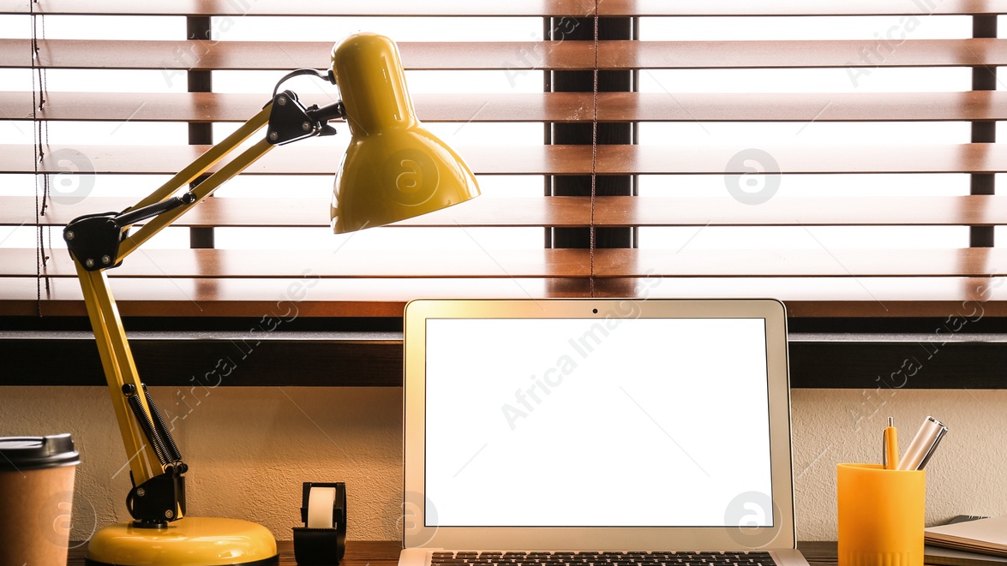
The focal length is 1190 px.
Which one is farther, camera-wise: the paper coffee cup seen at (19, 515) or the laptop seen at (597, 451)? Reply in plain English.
The laptop.

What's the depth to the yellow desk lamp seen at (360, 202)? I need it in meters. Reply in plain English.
It's roughly 0.91 metres from the lens.

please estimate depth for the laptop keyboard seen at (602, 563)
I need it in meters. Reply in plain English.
Estimated at 0.95 metres.

